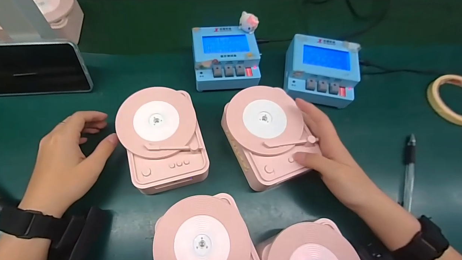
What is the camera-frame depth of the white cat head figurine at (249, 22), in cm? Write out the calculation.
Edges: (239, 19), (257, 25)
True size across the view ≈ 3.1 cm
Apparent size = √((257 − 239)² + (25 − 19)²) = 19 px
Focal length ≈ 230 px
Depth = focal length × true size / apparent size = 230 × 3.1 / 19 = 37.5 cm
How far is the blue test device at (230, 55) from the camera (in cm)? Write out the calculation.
Edges: (193, 59), (260, 59)
True size across the view ≈ 10.8 cm
Apparent size = 260 − 193 = 67 px
Depth = focal length × true size / apparent size = 230 × 10.8 / 67 = 37.1 cm
